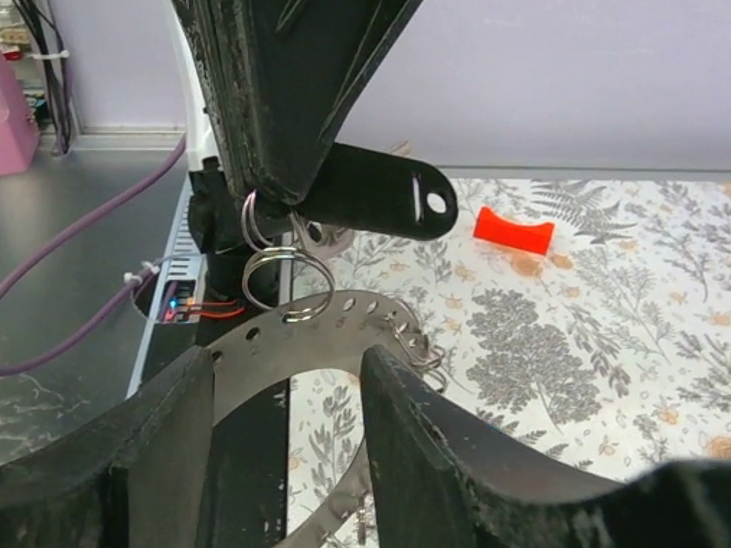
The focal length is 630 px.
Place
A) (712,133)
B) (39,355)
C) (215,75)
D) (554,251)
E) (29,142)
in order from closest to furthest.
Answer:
(215,75) → (39,355) → (554,251) → (29,142) → (712,133)

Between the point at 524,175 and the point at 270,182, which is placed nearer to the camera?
the point at 270,182

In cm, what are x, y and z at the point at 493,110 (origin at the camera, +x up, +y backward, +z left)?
(20.9, -82.3, -16.0)

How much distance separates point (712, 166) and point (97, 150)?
0.816 metres

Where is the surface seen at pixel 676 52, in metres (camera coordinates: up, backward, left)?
(0.263, -0.789, -0.367)

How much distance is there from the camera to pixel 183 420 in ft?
0.344

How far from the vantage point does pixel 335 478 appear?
17.74 inches

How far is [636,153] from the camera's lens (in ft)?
2.887

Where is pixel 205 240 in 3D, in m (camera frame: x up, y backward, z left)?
(0.027, -0.494, 0.130)

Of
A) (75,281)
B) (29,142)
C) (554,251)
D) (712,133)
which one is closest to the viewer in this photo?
(75,281)

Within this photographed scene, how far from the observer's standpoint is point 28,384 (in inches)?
18.95

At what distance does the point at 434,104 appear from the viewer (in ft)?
2.658

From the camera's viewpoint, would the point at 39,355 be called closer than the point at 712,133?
Yes

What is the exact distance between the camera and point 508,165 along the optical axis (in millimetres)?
876

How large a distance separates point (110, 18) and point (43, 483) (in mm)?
761

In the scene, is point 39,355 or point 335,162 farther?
point 39,355

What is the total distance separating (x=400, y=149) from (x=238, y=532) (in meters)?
0.565

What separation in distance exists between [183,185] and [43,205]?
15.8 centimetres

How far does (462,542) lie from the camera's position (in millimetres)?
63

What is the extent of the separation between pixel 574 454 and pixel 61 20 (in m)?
0.703

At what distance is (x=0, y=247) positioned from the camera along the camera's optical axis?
0.604m

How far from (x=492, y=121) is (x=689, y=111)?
0.812 feet

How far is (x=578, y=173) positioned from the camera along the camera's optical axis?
2.676ft
